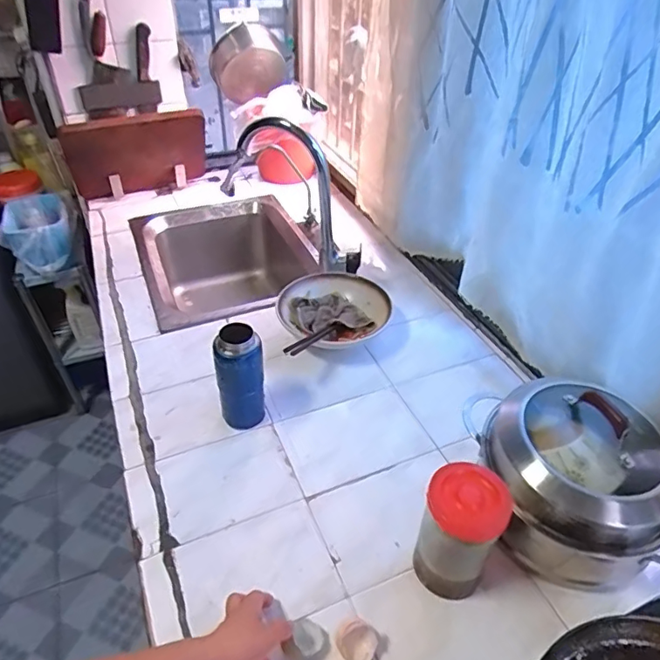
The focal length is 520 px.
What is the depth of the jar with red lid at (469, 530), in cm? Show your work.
Edges: (487, 468), (427, 588)
Real span ≈ 15.8 cm
Span in the image = √((487 - 427)² + (588 - 468)²) = 134 px
Depth = focal length · real span / span in the image = 520 · 15.8 / 134 = 61.3 cm
